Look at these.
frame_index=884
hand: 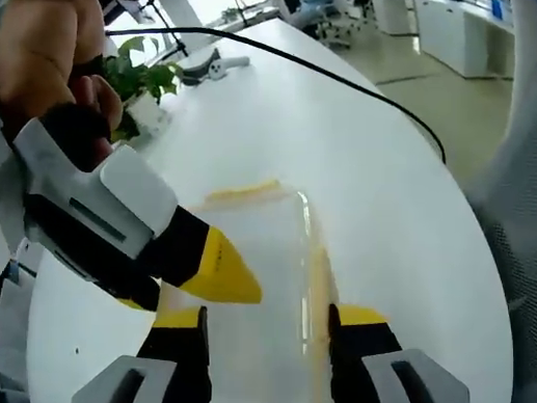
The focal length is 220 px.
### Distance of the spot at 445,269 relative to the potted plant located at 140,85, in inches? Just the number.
26.6

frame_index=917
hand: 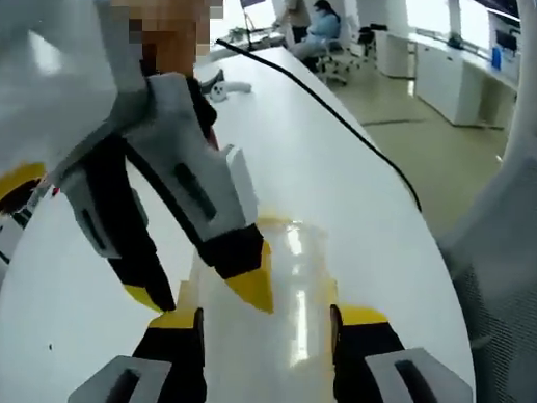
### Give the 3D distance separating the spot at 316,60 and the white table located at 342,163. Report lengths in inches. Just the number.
113.2

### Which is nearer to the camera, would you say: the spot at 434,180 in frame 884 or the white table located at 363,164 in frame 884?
spot at 434,180 in frame 884

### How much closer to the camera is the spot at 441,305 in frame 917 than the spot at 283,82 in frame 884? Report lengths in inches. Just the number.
10.3

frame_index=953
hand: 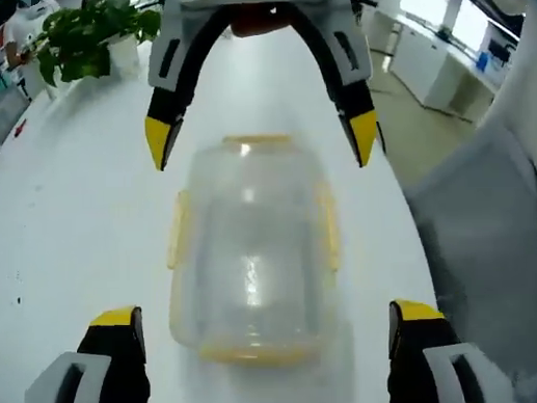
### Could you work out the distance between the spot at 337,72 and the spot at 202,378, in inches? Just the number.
10.3

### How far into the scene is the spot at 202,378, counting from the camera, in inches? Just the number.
5.7

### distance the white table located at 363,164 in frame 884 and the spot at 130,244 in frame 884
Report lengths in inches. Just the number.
9.1

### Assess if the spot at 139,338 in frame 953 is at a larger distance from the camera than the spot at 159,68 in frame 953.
Nope.

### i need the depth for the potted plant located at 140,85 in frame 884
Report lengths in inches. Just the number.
17.5

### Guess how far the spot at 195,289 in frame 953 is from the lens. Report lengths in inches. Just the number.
7.5

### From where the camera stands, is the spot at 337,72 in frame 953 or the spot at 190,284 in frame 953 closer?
spot at 337,72 in frame 953

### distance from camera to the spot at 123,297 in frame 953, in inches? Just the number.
7.0

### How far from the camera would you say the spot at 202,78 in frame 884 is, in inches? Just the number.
25.2

